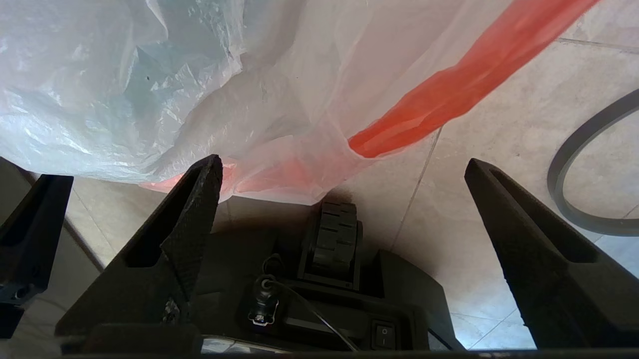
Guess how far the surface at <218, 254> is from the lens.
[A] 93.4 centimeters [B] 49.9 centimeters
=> B
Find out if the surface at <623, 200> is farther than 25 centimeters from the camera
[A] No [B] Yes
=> B
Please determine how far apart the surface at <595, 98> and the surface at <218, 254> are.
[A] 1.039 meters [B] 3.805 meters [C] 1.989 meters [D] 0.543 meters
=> D
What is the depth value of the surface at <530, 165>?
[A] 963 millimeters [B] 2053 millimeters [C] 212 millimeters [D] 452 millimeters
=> D
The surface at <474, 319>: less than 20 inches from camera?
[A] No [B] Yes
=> A
